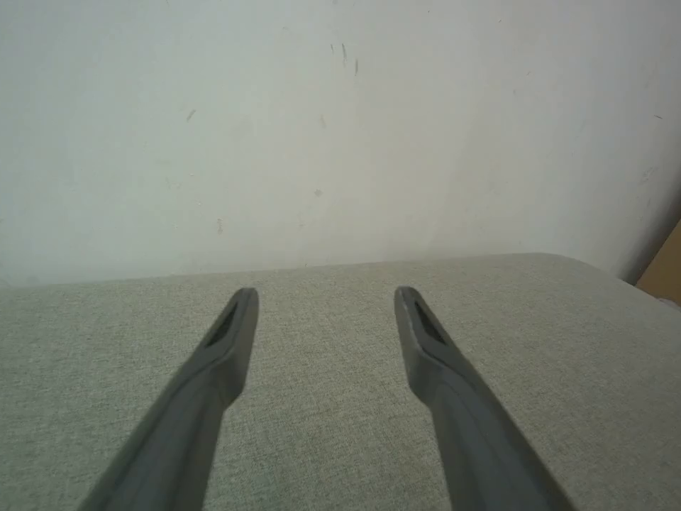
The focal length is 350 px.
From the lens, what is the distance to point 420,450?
0.606ft

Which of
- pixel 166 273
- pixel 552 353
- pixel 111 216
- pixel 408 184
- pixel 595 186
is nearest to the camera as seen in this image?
pixel 552 353

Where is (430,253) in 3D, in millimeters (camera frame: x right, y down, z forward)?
(156, -3, 613)

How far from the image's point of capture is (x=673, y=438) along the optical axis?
221mm

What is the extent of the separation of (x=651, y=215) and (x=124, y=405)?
3.748ft

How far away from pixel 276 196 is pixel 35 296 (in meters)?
0.263

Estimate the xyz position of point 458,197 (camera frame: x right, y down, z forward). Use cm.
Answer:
(19.2, -9.4, 57.6)

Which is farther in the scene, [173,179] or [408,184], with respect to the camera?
[408,184]

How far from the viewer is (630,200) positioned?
2.597 feet

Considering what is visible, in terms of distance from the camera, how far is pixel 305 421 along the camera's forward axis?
0.190 metres

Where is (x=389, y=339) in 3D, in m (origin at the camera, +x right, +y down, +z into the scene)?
(0.037, 0.063, 0.267)

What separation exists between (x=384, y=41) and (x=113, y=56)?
0.285 metres

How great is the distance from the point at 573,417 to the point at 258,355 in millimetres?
205

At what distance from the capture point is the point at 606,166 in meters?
0.691

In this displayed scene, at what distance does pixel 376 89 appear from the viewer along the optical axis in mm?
431

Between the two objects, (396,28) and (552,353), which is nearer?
(552,353)

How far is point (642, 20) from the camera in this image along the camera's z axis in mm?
541

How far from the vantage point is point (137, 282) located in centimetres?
30.1

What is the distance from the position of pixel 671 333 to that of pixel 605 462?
262 mm

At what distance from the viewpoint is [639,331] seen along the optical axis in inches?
13.66

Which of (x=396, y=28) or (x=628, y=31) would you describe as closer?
(x=396, y=28)

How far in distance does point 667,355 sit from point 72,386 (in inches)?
18.22

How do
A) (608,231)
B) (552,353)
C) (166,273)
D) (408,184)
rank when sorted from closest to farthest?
(552,353)
(166,273)
(408,184)
(608,231)
